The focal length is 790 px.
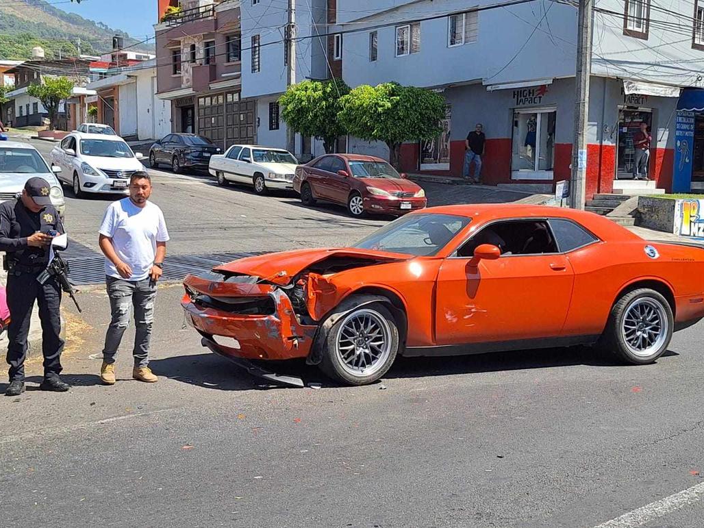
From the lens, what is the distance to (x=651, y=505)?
4305 millimetres

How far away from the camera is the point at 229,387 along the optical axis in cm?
660

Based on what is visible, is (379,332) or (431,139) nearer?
(379,332)

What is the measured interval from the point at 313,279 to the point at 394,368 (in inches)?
56.0

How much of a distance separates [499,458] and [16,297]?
3.92 metres

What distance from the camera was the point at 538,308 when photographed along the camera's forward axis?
7.10 metres

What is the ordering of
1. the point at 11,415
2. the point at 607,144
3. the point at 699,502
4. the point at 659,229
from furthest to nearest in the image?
the point at 607,144 > the point at 659,229 > the point at 11,415 > the point at 699,502

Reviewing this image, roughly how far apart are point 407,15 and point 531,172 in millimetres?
8028

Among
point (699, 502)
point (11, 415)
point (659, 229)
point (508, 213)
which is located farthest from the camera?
point (659, 229)

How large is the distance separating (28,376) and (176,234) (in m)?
8.96

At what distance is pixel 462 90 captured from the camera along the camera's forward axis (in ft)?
89.8

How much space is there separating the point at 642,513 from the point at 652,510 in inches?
3.3

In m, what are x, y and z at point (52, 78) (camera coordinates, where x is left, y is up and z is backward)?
(22.91, 14.19, -60.03)

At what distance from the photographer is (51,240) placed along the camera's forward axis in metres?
6.15

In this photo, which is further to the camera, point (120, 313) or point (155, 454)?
point (120, 313)

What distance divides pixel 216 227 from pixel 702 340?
10.9 m

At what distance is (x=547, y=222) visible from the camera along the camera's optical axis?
24.5 feet

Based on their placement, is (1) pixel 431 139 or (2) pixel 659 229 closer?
(2) pixel 659 229

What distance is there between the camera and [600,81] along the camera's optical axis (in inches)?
920

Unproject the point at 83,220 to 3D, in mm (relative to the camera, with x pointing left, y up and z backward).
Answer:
(5785, 946, -16938)

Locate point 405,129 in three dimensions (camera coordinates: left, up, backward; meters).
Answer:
(-1.74, 4.37, -25.46)

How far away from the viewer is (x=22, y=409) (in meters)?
5.94

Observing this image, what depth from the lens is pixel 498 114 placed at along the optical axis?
85.4 ft
